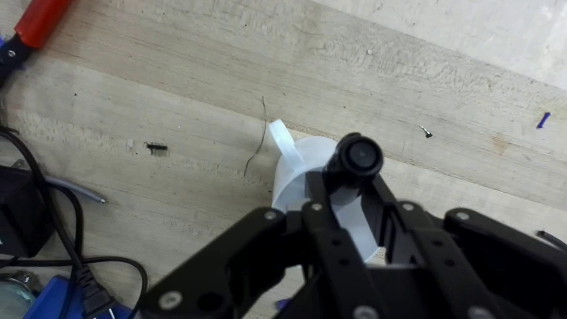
- estimated 3D distance, the spot at (256, 19) to the single marker @ (362, 155): 6 in
- distance camera to the single marker @ (362, 155): 6 in
- farther one between the spot at (159, 252) and the spot at (256, 19): The spot at (159, 252)
- the spot at (158, 194) ↔ the spot at (159, 252) distance: 2 in
- camera depth of the spot at (313, 114): 10 in
- camera range to the spot at (403, 68): 10 in
- measured distance the spot at (344, 83) to the spot at (517, 84): 5 in
